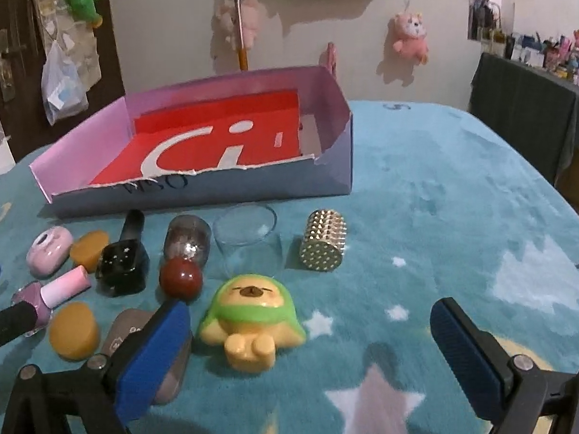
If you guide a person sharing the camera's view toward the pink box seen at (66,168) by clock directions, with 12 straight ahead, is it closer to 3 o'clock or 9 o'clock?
9 o'clock
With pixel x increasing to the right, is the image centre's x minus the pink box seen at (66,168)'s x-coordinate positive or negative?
Positive
